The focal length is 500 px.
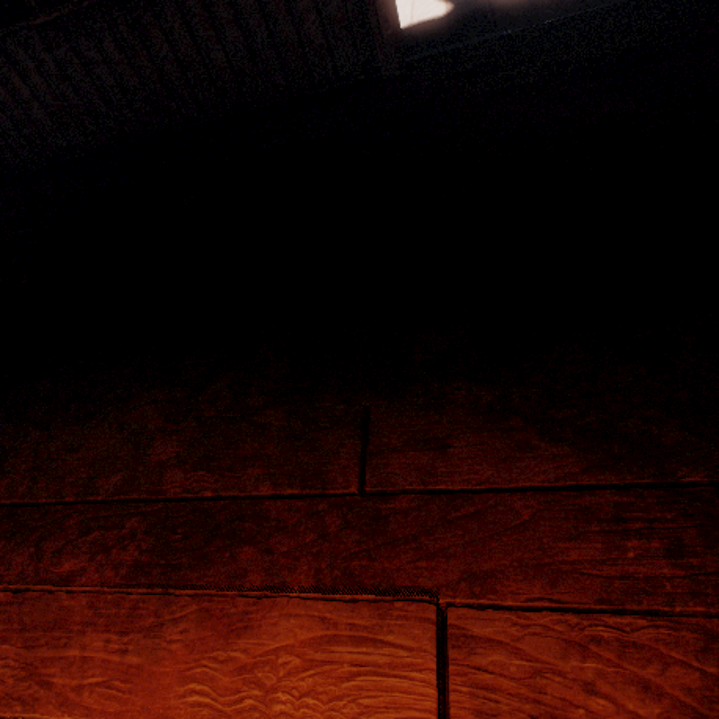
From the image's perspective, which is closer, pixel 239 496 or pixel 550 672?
pixel 550 672

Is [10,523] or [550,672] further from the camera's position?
[10,523]

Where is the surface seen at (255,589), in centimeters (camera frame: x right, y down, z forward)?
(-23, 50, 112)

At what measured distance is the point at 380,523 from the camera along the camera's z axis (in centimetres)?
114

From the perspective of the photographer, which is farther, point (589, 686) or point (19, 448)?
point (19, 448)

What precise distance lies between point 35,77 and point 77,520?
10.3 feet

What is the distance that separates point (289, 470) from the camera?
51.2 inches

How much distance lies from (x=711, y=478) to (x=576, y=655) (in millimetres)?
439

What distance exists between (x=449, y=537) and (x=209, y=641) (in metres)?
0.54

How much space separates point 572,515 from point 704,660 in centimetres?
29

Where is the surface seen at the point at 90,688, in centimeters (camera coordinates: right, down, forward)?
(-56, 68, 107)

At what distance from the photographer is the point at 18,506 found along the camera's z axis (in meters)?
1.48

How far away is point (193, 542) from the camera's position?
124 cm

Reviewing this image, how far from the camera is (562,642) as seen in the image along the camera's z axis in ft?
3.00

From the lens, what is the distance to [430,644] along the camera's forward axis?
0.95 metres

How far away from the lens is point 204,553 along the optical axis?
1.21 m

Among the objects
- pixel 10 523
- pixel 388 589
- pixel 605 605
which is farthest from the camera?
pixel 10 523

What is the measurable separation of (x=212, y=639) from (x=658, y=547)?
896mm

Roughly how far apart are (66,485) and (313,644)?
3.04 feet

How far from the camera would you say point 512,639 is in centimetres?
94

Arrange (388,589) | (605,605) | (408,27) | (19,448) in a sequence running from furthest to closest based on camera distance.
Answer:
(408,27) → (19,448) → (388,589) → (605,605)

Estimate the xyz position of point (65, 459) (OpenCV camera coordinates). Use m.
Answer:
(-0.92, 0.31, 1.55)

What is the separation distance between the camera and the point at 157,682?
1.04 m
